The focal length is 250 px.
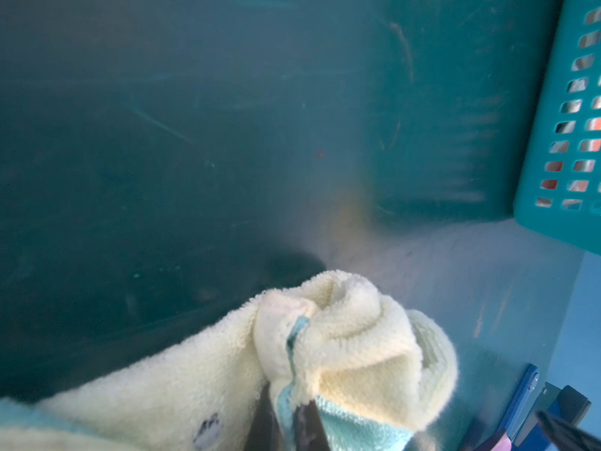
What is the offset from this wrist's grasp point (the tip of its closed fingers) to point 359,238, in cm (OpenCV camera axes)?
(3.3, -5.0, 2.2)

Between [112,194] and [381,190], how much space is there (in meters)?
0.099

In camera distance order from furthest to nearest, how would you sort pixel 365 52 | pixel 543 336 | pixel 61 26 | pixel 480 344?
pixel 543 336 → pixel 480 344 → pixel 365 52 → pixel 61 26

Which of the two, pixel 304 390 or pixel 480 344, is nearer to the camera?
pixel 304 390

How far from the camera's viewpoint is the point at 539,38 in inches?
6.44

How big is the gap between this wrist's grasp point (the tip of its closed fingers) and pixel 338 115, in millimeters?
94

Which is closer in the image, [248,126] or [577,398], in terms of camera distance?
[248,126]

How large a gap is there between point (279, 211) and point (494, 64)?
0.143 metres

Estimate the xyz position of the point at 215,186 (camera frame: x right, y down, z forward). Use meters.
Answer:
(-0.025, -0.010, 0.073)

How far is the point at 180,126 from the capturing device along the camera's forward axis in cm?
6.5

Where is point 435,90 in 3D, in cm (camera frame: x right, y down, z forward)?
(6.0, -5.6, 12.1)

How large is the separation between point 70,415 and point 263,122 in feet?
0.297

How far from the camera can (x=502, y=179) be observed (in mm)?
180

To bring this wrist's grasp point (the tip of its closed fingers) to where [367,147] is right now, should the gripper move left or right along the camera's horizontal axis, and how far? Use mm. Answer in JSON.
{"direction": "right", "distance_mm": 34}

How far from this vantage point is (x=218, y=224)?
2.98 inches

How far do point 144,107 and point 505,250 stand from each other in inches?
10.17

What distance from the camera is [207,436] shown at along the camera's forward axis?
77 millimetres

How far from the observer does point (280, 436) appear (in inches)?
2.71

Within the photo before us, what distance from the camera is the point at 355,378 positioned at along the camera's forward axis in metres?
0.080

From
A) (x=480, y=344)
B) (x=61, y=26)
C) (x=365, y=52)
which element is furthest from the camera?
(x=480, y=344)

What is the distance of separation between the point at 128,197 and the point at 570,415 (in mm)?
525

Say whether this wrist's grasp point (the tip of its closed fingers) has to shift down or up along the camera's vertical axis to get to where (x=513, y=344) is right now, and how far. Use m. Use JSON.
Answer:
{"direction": "down", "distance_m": 0.072}

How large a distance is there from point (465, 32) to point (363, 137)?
74 millimetres

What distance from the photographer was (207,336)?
3.01 inches

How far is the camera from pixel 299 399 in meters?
0.070

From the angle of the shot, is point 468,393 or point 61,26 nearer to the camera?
point 61,26

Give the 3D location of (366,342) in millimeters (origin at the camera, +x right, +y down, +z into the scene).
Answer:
(20, 34, 77)
